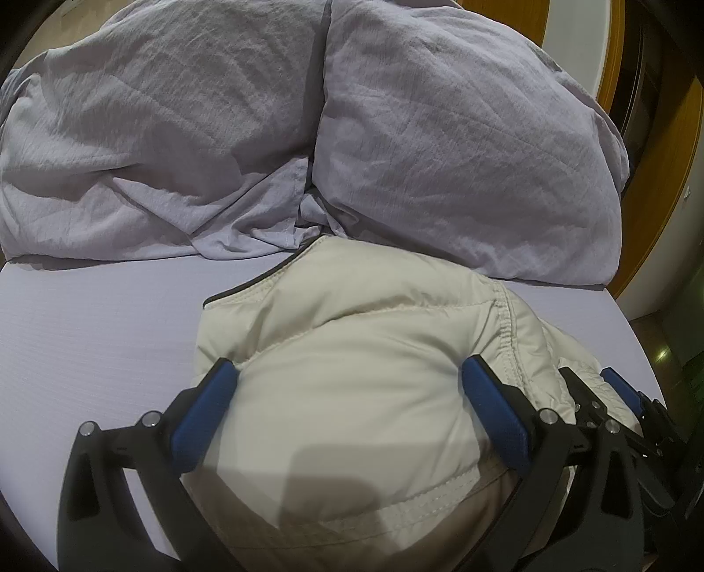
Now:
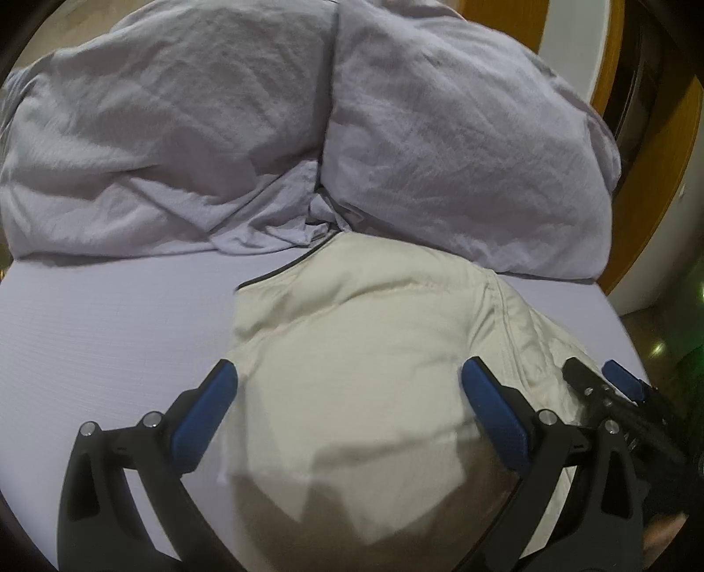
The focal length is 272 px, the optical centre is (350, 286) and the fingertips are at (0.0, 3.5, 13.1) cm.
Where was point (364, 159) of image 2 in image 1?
[358, 154]
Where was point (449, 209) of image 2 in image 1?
[452, 209]
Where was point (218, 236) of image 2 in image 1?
[201, 240]
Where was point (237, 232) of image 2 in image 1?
[220, 234]
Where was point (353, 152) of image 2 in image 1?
[345, 147]
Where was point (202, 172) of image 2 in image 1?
[184, 171]
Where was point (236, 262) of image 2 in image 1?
[220, 266]
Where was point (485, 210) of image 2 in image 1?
[491, 209]
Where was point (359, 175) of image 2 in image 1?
[353, 172]
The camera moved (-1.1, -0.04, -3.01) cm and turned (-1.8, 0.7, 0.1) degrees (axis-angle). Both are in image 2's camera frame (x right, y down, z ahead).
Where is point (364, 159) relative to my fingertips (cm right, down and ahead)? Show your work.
Match in image 1: (358, 154)
Lens distortion: small
Without the rotation = (358, 154) rotated by (1.8, -0.7, -0.1) degrees = (355, 143)
Disparity in y = 143 - 159 = -16 px
Pixels from centre = 143 - 286 = -143 px
Depth = (focal length · move down - pixels from centre · move ahead) / disparity = (272 · (-0.04) - (-143) · (-3.01)) / (-16) = (-10.88 - 430.43) / (-16) = -441.31 / (-16) = 27.6 cm
Right of the camera ≈ 1.6 cm
Down from the camera ≈ -13.9 cm
From the fingertips = (right, down, depth) - fingertips = (1.6, -13.9, 27.6) - (0.0, 3.5, 13.1) = (1.6, -17.4, 14.5) cm
Between the fingers? no
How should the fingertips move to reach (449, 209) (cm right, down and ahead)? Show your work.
Match in image 1: (452, 209)
Lens distortion: small
Without the rotation = (452, 209) rotated by (1.8, -0.7, -0.1) degrees = (449, 200)
Disparity in y = 200 - 209 = -9 px, too small to triangulate
Estimated depth ≈ 28.8 cm
Right of the camera ≈ 11.4 cm
Down from the camera ≈ -8.8 cm
From the fingertips = (right, down, depth) - fingertips = (11.4, -8.8, 28.8) - (0.0, 3.5, 13.1) = (11.4, -12.3, 15.7) cm
Between the fingers? no
